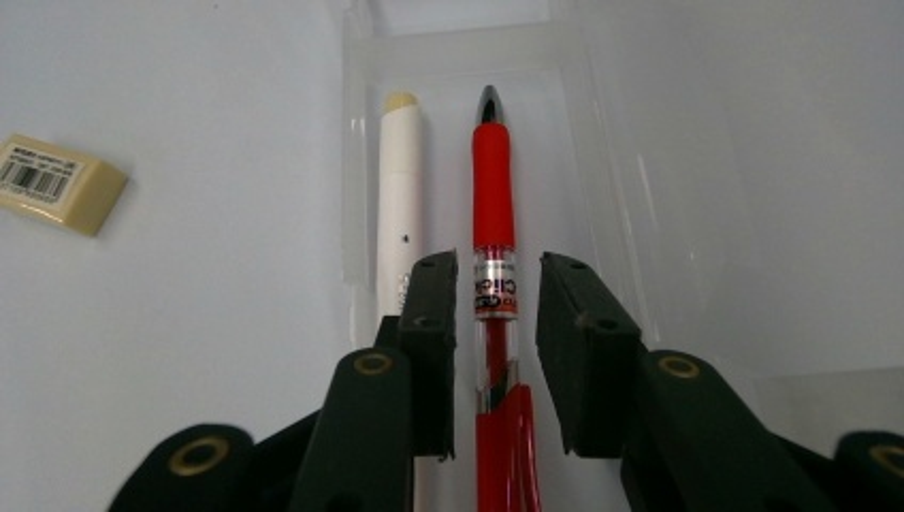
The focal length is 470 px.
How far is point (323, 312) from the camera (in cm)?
13.4
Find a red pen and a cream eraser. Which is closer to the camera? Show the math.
Red pen: pixel (506, 474), depth ~ 10.9 cm
Cream eraser: pixel (60, 186), depth ~ 13.6 cm
Depths: 10.9 < 13.6
Closer to the camera: red pen
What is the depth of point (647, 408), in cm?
6.4
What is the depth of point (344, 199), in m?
0.144
